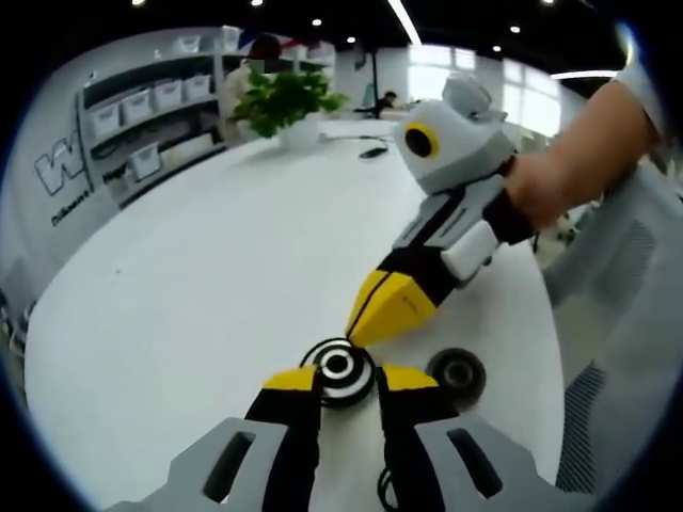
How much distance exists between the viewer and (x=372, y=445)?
4.00 inches

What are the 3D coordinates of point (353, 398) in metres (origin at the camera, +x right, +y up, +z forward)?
(0.004, -0.079, 0.115)

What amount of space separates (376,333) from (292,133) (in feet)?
2.345

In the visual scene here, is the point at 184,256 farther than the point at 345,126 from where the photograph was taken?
No

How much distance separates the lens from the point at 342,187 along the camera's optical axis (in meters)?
0.390

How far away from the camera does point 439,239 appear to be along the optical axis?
12.2 centimetres

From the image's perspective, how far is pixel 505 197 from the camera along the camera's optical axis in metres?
0.107

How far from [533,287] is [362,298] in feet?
0.637

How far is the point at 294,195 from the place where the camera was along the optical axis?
1.238 ft

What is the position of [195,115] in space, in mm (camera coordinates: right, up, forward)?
(-1765, 1718, 1800)

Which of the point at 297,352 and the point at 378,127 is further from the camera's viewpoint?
the point at 378,127

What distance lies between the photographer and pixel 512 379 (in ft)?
0.388

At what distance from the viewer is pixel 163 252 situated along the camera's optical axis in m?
0.275

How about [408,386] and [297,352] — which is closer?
[408,386]

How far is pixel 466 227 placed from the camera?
0.108 m

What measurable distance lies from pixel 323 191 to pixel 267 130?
1.375ft

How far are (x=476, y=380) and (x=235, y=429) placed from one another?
0.129 metres

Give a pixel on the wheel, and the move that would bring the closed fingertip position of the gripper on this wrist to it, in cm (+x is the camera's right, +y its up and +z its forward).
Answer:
[338, 363], offset (-0.8, -0.3, 1.4)
